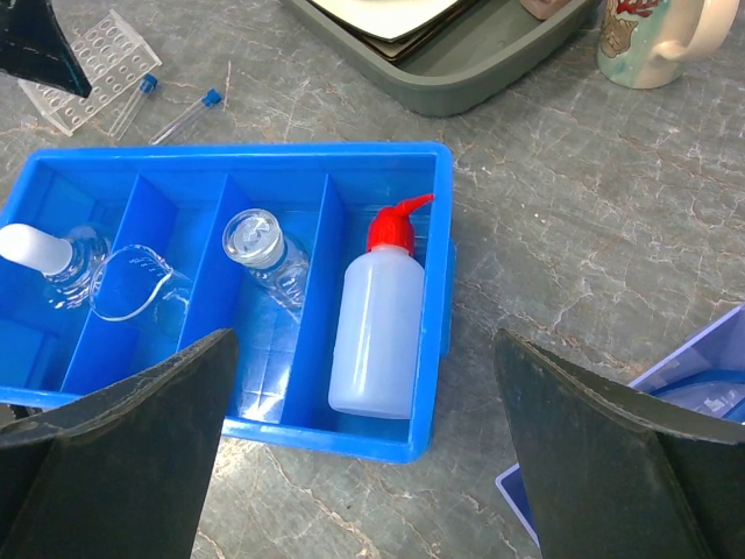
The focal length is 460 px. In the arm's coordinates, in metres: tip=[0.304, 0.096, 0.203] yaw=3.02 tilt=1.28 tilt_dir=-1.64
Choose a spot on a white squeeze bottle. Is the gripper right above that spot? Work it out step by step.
White squeeze bottle: pixel (374, 369)
Going straight down, the gripper lands at: (406, 405)
Offset right in the picture ≈ -0.019 m
Offset up in the picture ≈ 0.021 m
Picture right, in the arm's axes = (cos(yaw), sin(yaw)) = (cos(3.02), sin(3.02)) = (-0.993, 0.121)
Picture up, in the arm's axes = (-sin(yaw), cos(yaw)) = (-0.121, -0.993)
Move = offset right × picture right + offset up × picture up = -0.019 × (-0.993, 0.121) + 0.021 × (-0.121, -0.993) = (0.016, -0.023) m
Target = tip + move = (0.304, 0.096) + (0.016, -0.023) = (0.320, 0.073) m
Length of the move = √(0.016² + (-0.023)²) = 0.028 m
Lined up (within 0.02 m)? 0.028 ≥ 0.02, so no
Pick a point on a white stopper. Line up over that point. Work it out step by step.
White stopper: pixel (44, 253)
Going straight down, the gripper lands at: (406, 405)
Offset right in the picture ≈ -0.253 m
Offset up in the picture ≈ 0.110 m
Picture right, in the arm's axes = (cos(yaw), sin(yaw)) = (cos(3.02), sin(3.02)) = (-0.993, 0.121)
Picture up, in the arm's axes = (-sin(yaw), cos(yaw)) = (-0.121, -0.993)
Move = offset right × picture right + offset up × picture up = -0.253 × (-0.993, 0.121) + 0.110 × (-0.121, -0.993) = (0.238, -0.140) m
Target = tip + move = (0.304, 0.096) + (0.238, -0.140) = (0.542, -0.044) m
Length of the move = √(0.238² + (-0.140)²) = 0.276 m
Lined up before moving (within 0.02 m)? 0.276 ≥ 0.02, so no
